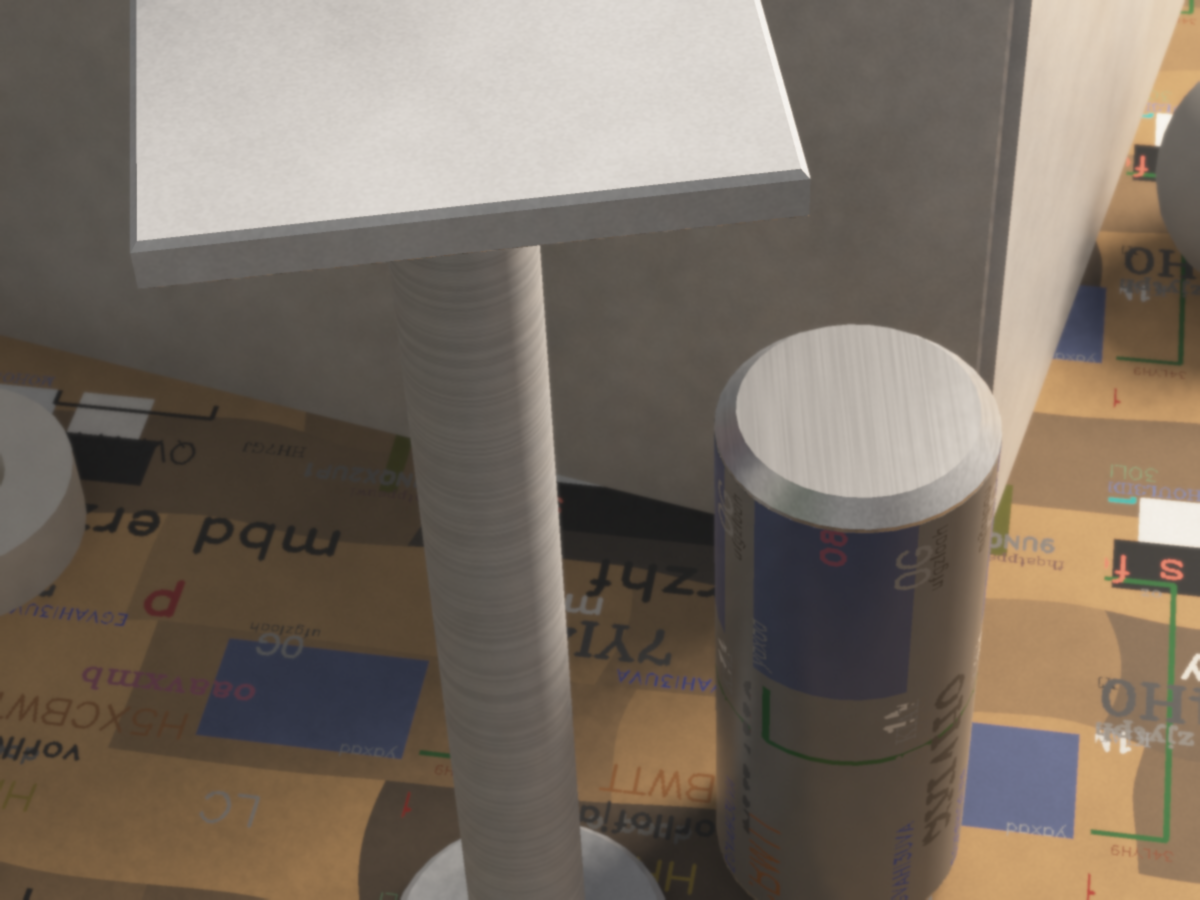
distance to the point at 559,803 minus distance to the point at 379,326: -13 centimeters
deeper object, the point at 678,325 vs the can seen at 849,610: the point at 678,325
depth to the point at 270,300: 65 centimeters
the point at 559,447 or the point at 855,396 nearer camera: the point at 855,396
